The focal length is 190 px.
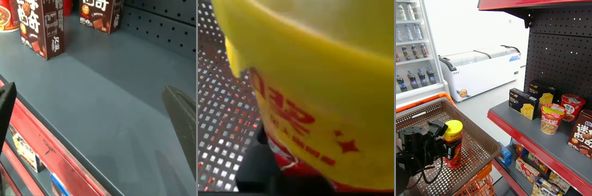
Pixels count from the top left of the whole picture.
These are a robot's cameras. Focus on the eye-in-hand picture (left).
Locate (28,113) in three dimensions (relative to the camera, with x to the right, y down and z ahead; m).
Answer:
(-0.103, 0.024, 0.275)

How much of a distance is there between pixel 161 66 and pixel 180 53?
8.3cm

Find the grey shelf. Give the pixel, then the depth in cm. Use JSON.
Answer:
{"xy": [125, 112], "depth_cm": 28.2}

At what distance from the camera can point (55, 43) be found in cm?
35.8

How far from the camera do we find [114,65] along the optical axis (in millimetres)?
362

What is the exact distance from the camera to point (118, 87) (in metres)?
0.32

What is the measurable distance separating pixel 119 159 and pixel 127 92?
11.5 cm

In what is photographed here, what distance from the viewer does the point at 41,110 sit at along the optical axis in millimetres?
274

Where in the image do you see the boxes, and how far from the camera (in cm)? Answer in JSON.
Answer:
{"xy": [43, 24], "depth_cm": 31.8}

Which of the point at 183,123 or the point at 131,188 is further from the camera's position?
the point at 131,188

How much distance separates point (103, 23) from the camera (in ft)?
1.50

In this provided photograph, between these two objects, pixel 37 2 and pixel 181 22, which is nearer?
pixel 37 2

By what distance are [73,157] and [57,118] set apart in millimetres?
62

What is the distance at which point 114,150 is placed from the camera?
0.783 ft

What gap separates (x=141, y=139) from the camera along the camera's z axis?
25.2 centimetres

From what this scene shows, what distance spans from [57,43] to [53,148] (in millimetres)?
206

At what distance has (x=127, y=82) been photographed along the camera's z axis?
0.33m

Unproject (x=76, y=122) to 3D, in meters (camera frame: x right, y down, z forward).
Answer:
(-0.030, 0.034, 0.264)

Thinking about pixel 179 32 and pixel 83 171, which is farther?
pixel 179 32
